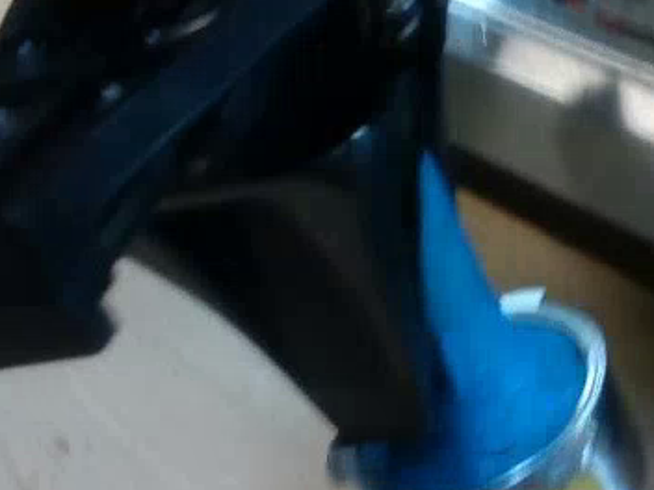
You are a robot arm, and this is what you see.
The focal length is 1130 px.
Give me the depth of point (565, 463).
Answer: Approx. 21.5 cm
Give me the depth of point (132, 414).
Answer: Approx. 29.9 cm
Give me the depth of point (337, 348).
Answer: Approx. 19.8 cm
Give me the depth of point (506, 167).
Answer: Approx. 31.3 cm
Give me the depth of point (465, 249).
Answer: Approx. 20.8 cm
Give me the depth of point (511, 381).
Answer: Approx. 21.7 cm
